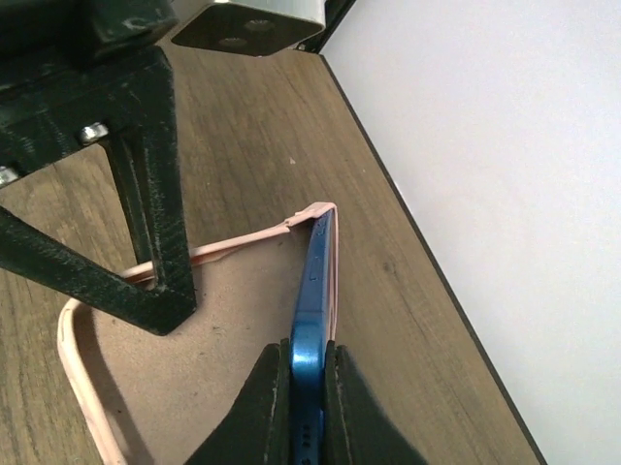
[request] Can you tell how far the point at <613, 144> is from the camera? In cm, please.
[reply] 39.7
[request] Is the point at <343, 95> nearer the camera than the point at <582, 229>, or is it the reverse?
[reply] point at <582, 229>
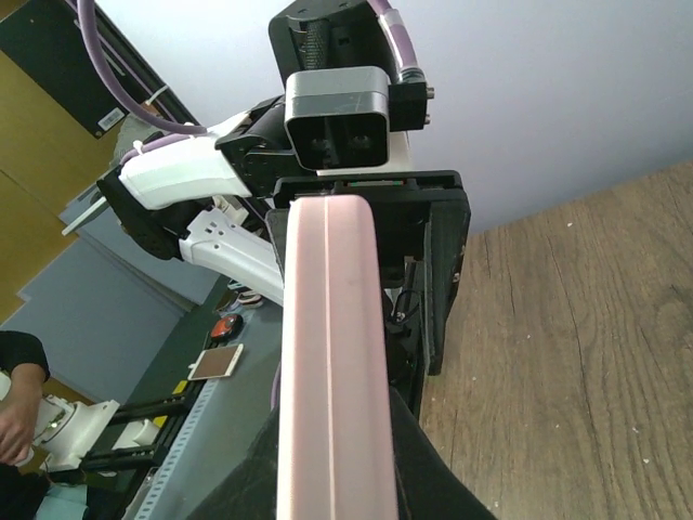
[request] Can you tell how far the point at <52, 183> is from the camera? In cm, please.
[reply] 313.7
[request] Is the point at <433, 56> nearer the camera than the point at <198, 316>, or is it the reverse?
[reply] point at <433, 56>
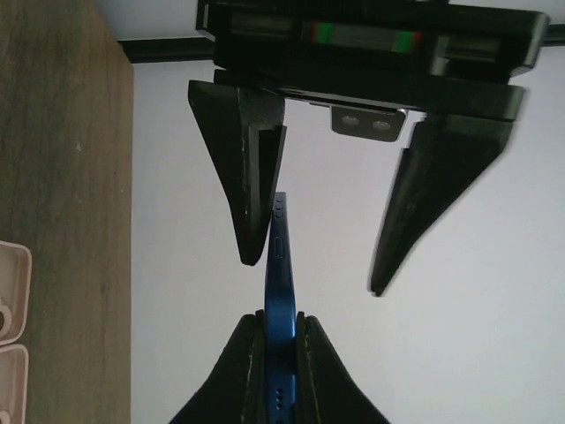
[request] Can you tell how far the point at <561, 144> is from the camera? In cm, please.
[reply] 63.8
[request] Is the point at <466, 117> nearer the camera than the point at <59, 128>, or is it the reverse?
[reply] point at <466, 117>
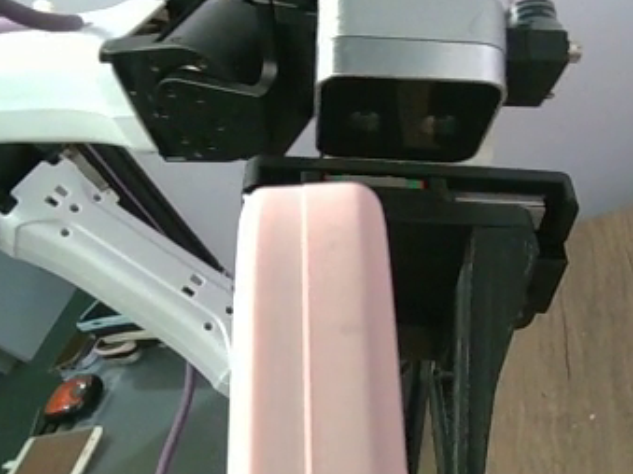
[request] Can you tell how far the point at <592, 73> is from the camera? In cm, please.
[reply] 65.4
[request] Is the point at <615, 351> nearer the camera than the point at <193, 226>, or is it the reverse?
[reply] point at <615, 351>
